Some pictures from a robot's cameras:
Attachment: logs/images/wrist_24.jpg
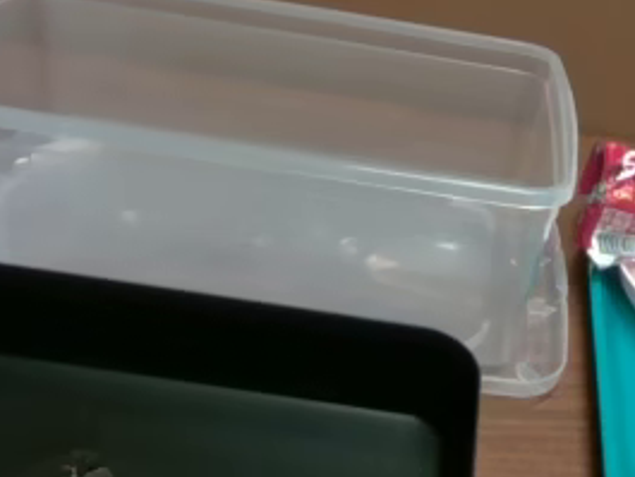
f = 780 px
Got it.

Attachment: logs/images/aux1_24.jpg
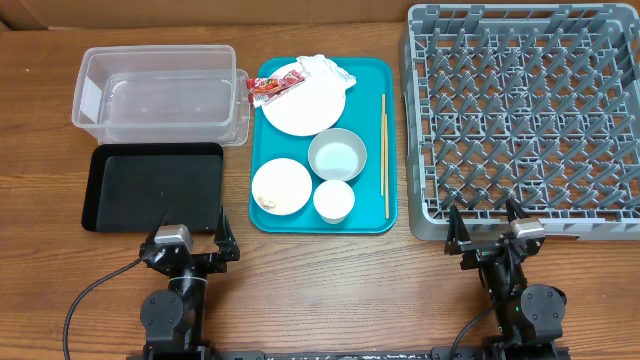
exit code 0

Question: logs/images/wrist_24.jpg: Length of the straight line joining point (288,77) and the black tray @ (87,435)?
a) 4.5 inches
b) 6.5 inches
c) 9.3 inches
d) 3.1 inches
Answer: c)

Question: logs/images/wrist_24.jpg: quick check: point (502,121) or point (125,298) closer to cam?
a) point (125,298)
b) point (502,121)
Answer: a)

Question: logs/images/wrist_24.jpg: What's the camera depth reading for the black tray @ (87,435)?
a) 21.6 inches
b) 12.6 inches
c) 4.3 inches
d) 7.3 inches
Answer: b)

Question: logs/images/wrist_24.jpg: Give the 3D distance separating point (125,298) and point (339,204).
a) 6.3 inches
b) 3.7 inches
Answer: b)

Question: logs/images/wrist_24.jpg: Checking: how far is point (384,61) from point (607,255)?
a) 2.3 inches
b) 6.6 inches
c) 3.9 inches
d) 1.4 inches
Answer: b)

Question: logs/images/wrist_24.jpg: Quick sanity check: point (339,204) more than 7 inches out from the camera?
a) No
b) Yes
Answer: b)

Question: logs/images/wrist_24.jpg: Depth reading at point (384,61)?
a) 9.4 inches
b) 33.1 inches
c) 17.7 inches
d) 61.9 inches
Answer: c)

